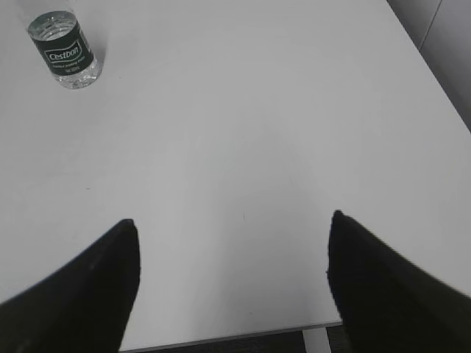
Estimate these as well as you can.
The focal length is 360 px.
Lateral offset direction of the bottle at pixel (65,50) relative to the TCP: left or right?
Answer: left
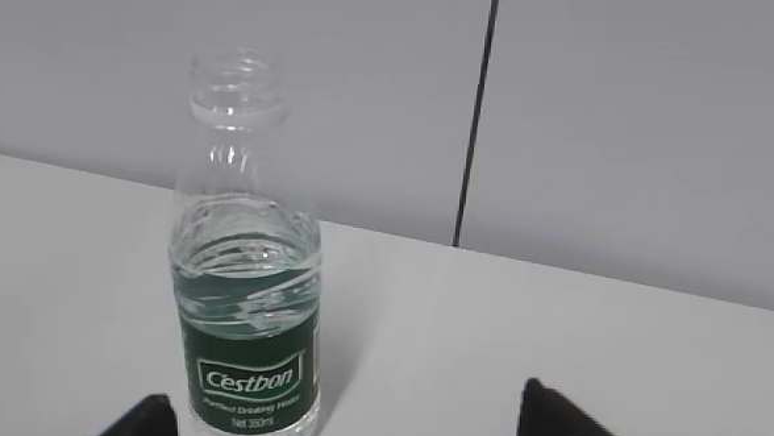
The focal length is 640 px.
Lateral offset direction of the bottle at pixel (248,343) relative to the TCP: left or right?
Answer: left
